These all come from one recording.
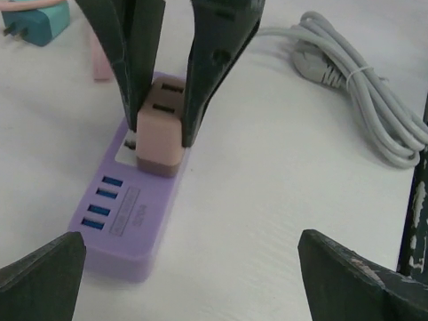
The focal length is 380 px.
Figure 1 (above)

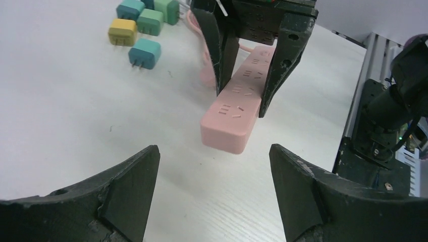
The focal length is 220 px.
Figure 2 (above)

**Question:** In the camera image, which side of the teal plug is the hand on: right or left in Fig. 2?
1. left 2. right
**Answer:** 2

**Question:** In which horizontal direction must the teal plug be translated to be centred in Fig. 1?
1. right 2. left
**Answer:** 1

